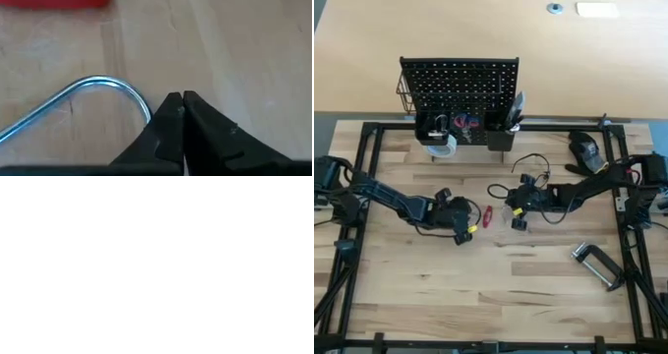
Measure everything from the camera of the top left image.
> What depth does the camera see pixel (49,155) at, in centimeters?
Roughly 9.9 cm from the viewpoint.
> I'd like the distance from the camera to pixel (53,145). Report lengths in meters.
0.100 m.
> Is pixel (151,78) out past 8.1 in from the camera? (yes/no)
No
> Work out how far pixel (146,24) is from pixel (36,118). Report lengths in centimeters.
Best guess: 5.9 cm.
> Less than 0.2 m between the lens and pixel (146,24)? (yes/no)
Yes
